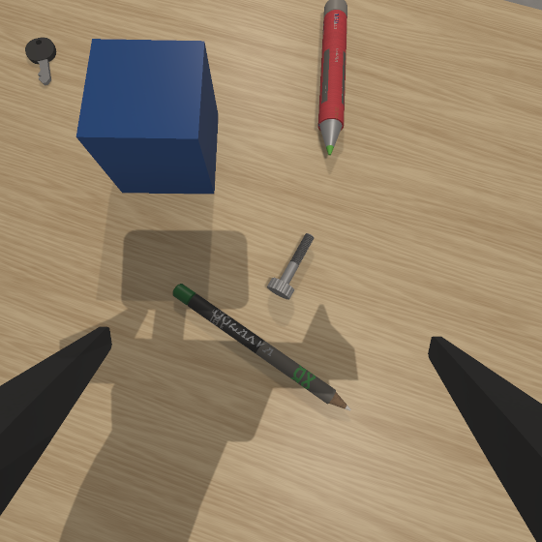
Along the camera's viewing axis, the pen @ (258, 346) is 194 mm out.
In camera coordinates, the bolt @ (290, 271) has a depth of 203 mm.
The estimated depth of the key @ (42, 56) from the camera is 245 mm.
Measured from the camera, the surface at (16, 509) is 180 mm away.
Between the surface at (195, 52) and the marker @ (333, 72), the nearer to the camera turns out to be the surface at (195, 52).
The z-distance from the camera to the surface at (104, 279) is 210 mm.
